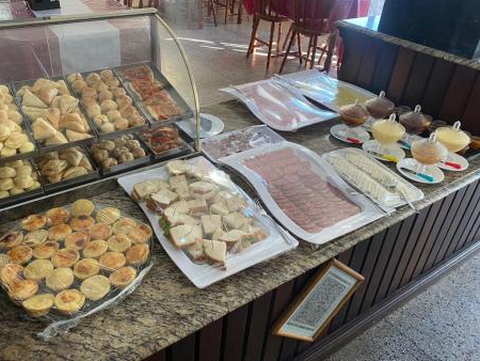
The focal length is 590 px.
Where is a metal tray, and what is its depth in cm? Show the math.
Pixel: (165, 87)
Endpoints: (118, 66), (188, 118)
Size in the image = √((188 − 118)² + (118 − 66)²) = 87 px
Real size ≈ 23.8 cm
Distance = focal length × real size ÷ size in the image = 590 × 23.8 ÷ 87 = 161.4 cm
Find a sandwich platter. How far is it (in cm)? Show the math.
Pixel: (206, 219)
Endpoints: (125, 176), (270, 257)
Size in the image = √((270 − 125)² + (257 − 176)²) = 166 px
Real size ≈ 39.6 cm
Distance = focal length × real size ÷ size in the image = 590 × 39.6 ÷ 166 = 140.7 cm
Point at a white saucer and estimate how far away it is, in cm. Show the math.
Pixel: (412, 166)
Endpoints: (397, 165), (444, 177)
Size in the image = √((444 − 397)² + (177 − 165)²) = 49 px
Real size ≈ 14.3 cm
Distance = focal length × real size ÷ size in the image = 590 × 14.3 ÷ 49 = 172.2 cm
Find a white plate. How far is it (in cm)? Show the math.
Pixel: (233, 262)
Endpoints: (117, 181), (271, 257)
Size in the image = √((271 − 117)² + (257 − 181)²) = 172 px
Real size ≈ 39.2 cm
Distance = focal length × real size ÷ size in the image = 590 × 39.2 ÷ 172 = 134.5 cm
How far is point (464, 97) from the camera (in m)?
1.907
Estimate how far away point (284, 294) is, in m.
1.503
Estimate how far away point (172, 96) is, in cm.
163.1
